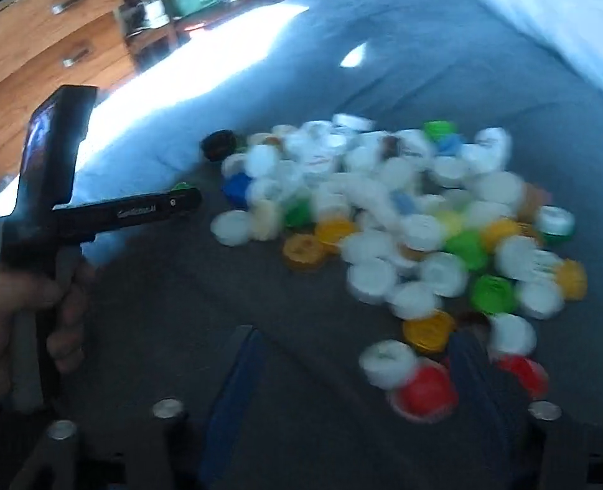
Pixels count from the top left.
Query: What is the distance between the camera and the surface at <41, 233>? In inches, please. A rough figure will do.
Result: around 8 in
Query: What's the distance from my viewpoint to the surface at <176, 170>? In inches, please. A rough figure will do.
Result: around 16 in
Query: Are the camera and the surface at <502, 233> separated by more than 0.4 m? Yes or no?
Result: no
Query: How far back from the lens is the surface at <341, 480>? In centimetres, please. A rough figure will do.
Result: around 19 cm
